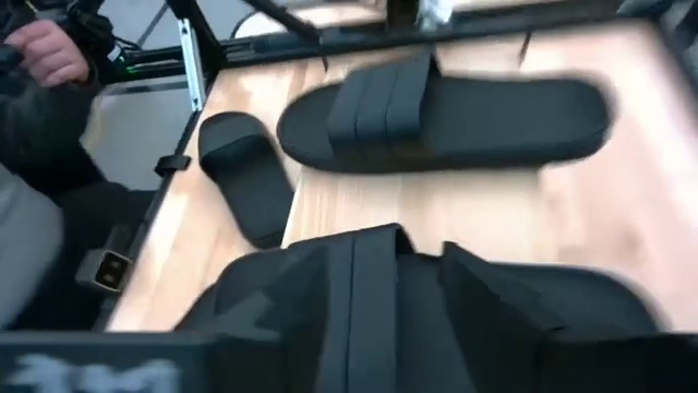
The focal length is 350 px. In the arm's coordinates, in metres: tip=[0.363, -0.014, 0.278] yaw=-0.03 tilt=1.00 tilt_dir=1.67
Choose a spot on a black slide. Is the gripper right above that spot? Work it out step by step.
Black slide: at (408, 119)
Going straight down, the gripper lands at: (419, 390)
Offset right in the image ≈ 0.016 m, after correcting for the viewing angle (in raw pixels, the point is left of the landing spot)
Offset up in the image ≈ 0.146 m
Image right, in the arm's axes = (cos(yaw), sin(yaw)) = (cos(-0.03), sin(-0.03)) = (1.000, -0.030)
Image up, in the arm's axes = (-sin(yaw), cos(yaw)) = (0.030, 1.000)
Move = offset right * image right + offset up * image up = 0.016 * (1.000, -0.030) + 0.146 * (0.030, 1.000) = (0.020, 0.146) m
New position = tip + move = (0.363, -0.014) + (0.020, 0.146) = (0.383, 0.132) m
Distance to move = sqrt(0.020^2 + 0.146^2) = 0.147 m
Lined up (within 0.02 m)? 0.147 >= 0.02, so no
